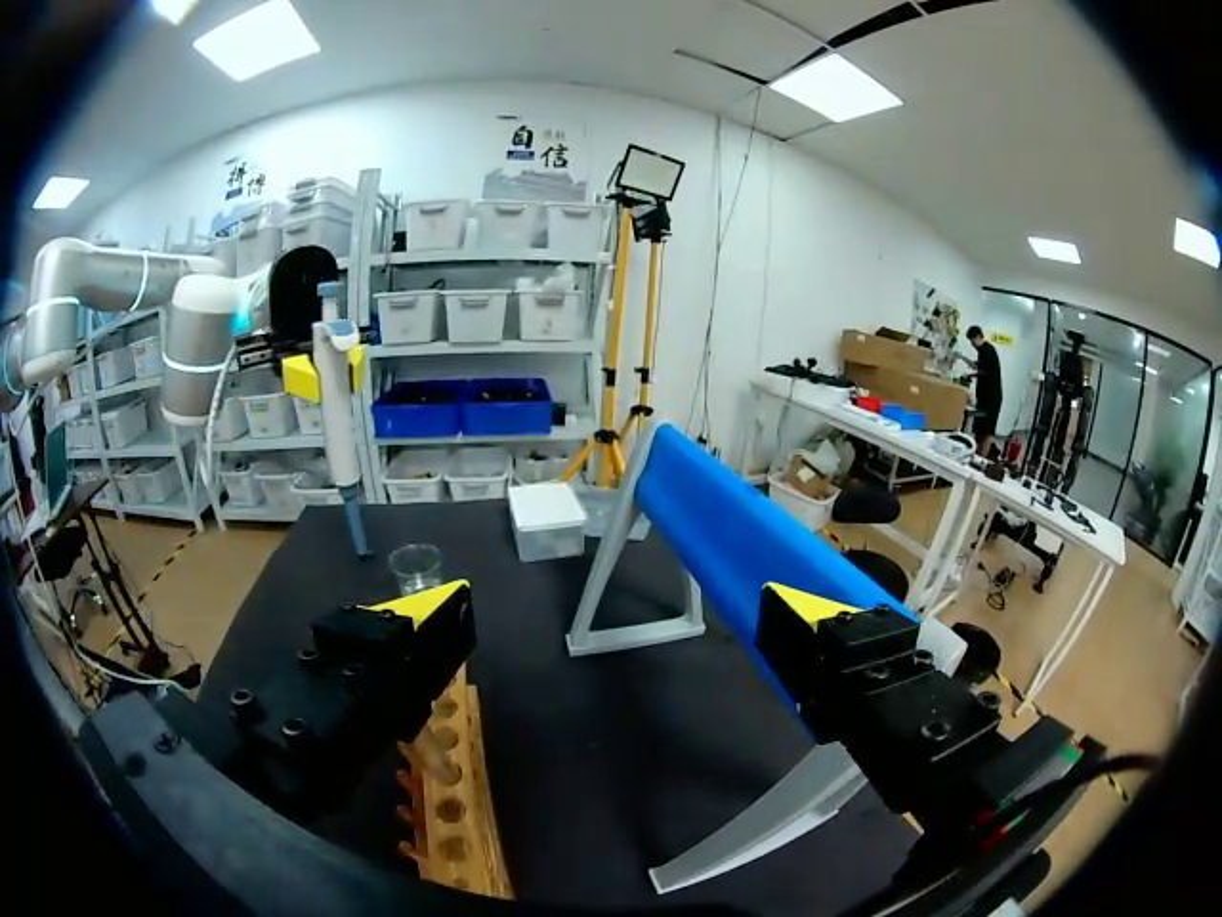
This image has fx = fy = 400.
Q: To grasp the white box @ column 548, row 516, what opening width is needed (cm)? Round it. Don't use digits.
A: Eleven centimetres
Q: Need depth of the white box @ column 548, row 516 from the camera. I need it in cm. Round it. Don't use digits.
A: Fifty-eight centimetres
